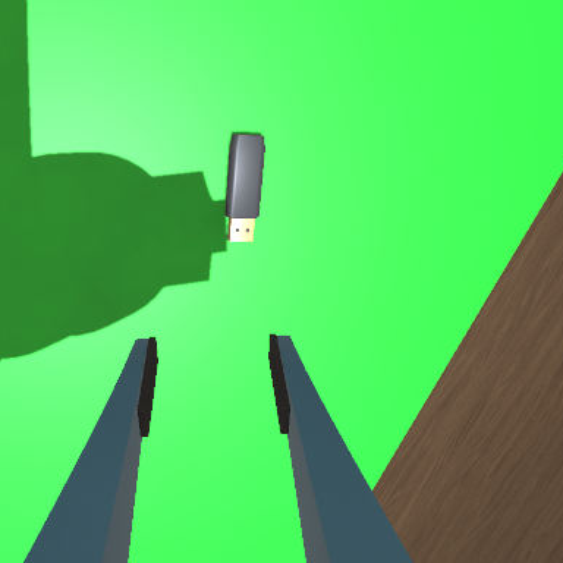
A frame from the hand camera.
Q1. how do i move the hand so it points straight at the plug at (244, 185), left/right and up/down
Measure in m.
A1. right 0.015; up 0.013

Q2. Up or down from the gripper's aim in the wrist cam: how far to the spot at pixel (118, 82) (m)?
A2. up 0.058

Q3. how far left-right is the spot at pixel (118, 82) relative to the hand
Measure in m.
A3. left 0.040

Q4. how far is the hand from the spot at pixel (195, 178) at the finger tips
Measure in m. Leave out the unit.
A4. 0.112

